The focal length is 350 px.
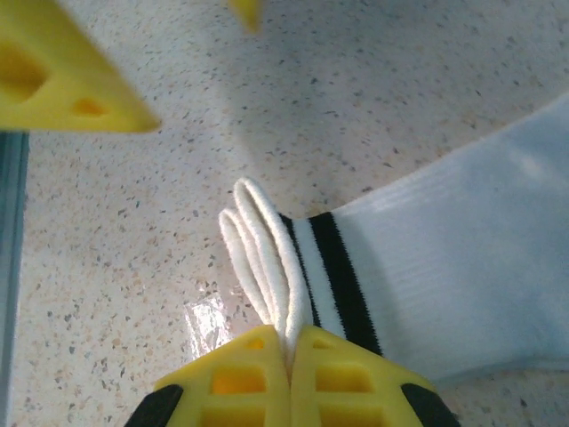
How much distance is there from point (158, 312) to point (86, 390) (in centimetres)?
4.4

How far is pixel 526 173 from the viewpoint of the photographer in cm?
12.6

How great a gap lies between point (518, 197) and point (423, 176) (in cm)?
3.4

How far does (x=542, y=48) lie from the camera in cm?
15.0

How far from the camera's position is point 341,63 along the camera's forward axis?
183 millimetres

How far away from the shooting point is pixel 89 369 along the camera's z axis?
15.2 cm

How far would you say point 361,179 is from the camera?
150 mm

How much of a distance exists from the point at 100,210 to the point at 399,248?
160 mm

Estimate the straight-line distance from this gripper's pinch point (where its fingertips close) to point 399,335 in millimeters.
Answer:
45

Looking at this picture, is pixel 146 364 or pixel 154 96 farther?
pixel 154 96

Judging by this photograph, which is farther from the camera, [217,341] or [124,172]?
[124,172]

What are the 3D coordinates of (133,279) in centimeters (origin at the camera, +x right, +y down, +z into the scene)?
(-7.3, 3.0, 16.6)

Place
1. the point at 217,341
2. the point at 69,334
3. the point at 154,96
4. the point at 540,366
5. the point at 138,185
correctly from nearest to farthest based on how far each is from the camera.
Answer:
the point at 540,366 → the point at 217,341 → the point at 69,334 → the point at 138,185 → the point at 154,96

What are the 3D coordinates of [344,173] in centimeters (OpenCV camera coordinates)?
(2.6, -1.9, 15.4)

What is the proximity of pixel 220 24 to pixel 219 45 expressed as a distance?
22 millimetres

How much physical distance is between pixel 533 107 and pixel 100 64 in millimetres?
158

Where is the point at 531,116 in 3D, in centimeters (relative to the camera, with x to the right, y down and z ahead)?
(9.7, -4.0, 13.6)

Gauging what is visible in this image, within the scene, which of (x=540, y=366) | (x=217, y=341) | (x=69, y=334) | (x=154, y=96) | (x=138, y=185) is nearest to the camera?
(x=540, y=366)

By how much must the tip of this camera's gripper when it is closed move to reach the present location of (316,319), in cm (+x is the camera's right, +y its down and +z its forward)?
(1.0, 0.3, 3.4)

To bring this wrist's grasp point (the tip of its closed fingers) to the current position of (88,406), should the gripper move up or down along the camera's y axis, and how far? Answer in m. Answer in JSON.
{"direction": "down", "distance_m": 0.045}

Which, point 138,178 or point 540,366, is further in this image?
point 138,178

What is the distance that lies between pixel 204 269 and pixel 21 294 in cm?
11.1

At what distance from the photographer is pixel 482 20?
167 millimetres

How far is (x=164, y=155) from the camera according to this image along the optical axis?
7.71 inches

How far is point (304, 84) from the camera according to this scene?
0.185m

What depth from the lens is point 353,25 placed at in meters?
0.193

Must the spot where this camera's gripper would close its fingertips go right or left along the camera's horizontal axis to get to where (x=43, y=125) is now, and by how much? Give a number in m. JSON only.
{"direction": "left", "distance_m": 0.058}
